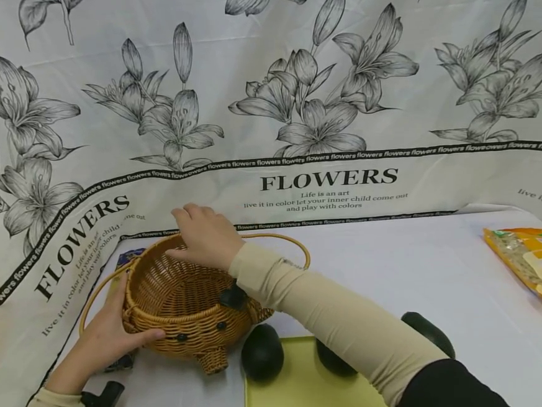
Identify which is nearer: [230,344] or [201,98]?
[230,344]

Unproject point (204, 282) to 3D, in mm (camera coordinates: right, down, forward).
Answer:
(-141, 184, 618)

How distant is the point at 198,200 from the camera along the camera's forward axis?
2.294ft

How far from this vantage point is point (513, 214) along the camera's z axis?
74.8 cm

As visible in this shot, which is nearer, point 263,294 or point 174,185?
point 263,294

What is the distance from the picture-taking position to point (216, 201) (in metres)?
0.72

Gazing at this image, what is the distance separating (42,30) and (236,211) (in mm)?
513

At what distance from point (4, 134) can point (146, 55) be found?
26.4 cm

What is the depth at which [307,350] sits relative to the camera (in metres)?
0.49

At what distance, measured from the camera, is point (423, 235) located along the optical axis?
0.72m

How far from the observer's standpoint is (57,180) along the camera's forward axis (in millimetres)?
556

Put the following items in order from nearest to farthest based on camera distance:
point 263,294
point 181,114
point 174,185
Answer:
point 263,294, point 181,114, point 174,185

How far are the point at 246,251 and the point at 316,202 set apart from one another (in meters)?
0.40

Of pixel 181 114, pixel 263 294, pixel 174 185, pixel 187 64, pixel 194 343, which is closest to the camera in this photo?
pixel 263 294

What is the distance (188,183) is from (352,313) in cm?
48.4

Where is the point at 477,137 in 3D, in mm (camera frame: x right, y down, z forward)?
(410, -146, 640)

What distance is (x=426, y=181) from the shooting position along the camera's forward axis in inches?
27.88

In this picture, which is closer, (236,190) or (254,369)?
(254,369)

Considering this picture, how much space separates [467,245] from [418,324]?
0.994 ft

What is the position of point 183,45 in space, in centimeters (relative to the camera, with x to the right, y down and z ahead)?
(-14.7, -29.4, 49.0)

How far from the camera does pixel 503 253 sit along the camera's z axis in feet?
2.08

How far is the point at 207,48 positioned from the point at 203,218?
12.36 inches

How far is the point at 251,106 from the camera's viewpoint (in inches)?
22.65
